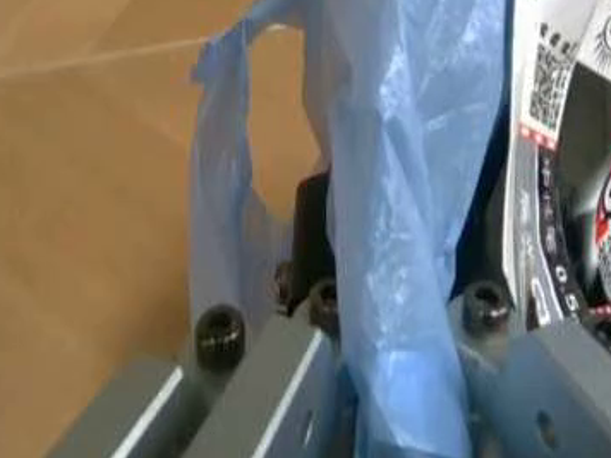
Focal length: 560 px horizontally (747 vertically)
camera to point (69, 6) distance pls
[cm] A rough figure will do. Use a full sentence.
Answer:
In camera coordinates, point (69, 6) has a depth of 50 cm.
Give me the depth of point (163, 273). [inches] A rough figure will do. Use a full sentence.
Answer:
The distance between the lens and point (163, 273) is 17 in.
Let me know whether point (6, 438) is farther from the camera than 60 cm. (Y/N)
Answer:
N
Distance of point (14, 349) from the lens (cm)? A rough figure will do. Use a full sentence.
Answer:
The distance from the camera to point (14, 349) is 41 cm.
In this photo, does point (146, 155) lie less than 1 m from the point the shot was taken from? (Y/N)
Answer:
Y
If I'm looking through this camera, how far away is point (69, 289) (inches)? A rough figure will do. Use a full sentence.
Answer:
Point (69, 289) has a depth from the camera of 17 in.
